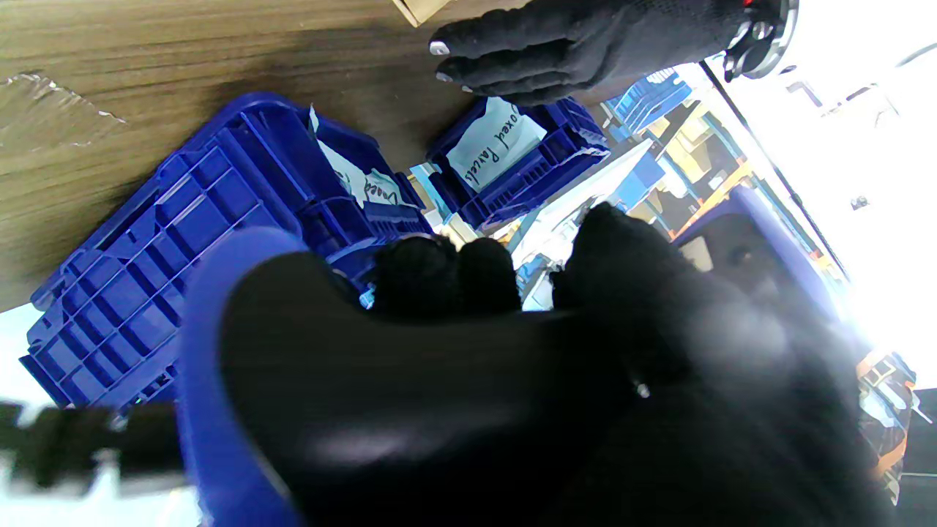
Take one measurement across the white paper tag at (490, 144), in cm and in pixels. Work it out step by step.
True size: about 7.9 cm
Opposite edges: (469, 126), (513, 163)
Apparent size = sqrt((513 - 469)^2 + (163 - 126)^2) = 57 px
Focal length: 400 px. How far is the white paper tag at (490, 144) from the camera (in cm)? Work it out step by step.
Distance = focal length * true size / apparent size = 400 * 7.9 / 57 = 55.4 cm
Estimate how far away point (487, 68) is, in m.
0.260
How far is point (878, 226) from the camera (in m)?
1.199
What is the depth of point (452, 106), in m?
0.527
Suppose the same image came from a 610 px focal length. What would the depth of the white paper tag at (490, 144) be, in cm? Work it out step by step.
Distance = focal length * true size / apparent size = 610 * 7.9 / 57 = 84.5 cm
